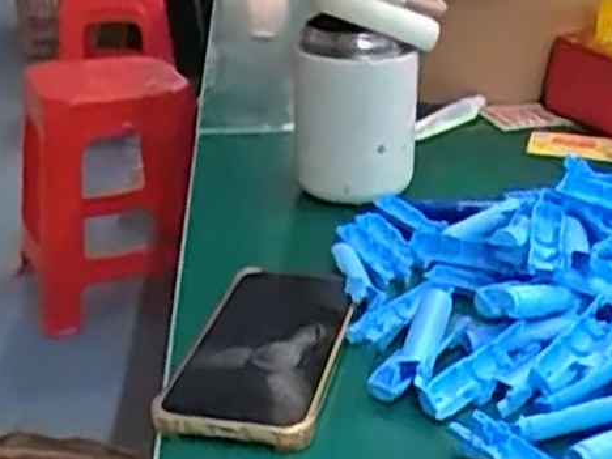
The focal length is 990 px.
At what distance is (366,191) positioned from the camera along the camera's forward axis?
0.692 m

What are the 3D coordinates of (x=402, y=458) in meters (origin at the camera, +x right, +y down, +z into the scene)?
(0.044, 0.105, 0.455)

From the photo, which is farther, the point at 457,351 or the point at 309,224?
the point at 309,224

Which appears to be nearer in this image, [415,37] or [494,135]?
[415,37]

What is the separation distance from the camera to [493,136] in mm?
907

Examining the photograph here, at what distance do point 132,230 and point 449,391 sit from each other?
2.109 meters

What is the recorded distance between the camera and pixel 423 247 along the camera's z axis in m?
0.619

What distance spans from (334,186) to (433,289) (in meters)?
0.163

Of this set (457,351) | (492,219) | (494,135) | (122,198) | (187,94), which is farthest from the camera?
(122,198)

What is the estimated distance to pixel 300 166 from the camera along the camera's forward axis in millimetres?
713

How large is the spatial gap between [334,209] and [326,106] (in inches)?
2.92

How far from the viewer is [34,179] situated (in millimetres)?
2237

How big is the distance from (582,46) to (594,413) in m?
0.607

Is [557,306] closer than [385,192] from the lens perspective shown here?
Yes

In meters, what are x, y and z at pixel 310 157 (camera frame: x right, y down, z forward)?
(0.003, -0.051, 0.702)

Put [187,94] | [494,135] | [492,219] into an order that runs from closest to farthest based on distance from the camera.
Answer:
1. [492,219]
2. [494,135]
3. [187,94]

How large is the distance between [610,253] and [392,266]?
130 millimetres

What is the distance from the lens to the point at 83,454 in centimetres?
91.7

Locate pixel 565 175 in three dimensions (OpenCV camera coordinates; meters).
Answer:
(0.167, -0.034, 0.626)

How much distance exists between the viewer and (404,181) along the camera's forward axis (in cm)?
71.1

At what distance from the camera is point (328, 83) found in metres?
0.663

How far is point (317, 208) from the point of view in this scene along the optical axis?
0.710m

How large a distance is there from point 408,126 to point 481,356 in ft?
0.780
